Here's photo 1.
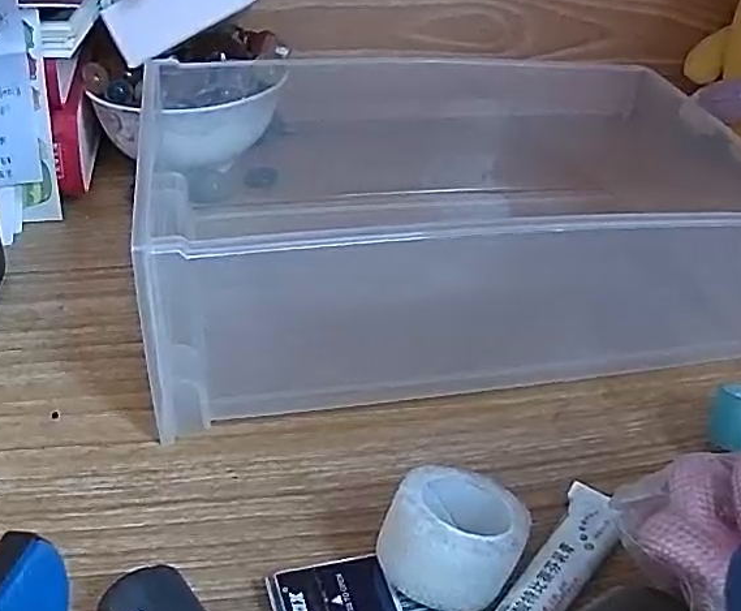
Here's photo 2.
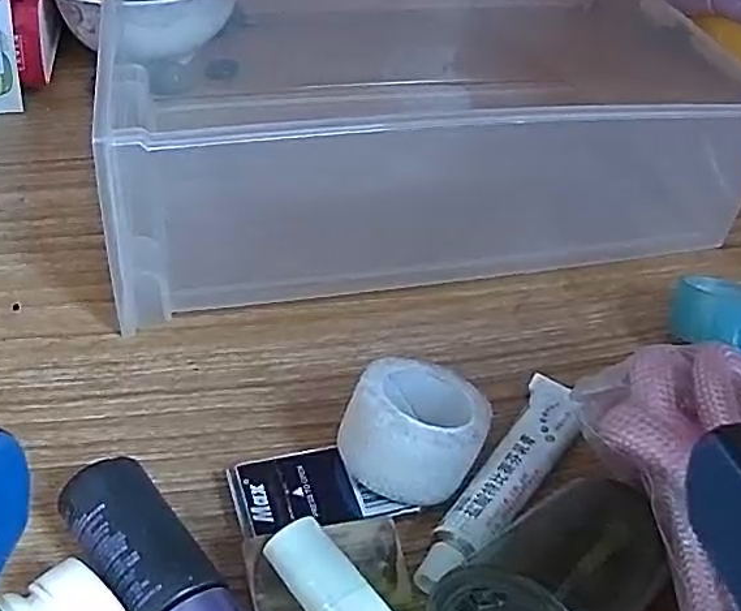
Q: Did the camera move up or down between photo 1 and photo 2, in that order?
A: Down
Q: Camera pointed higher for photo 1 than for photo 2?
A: Yes
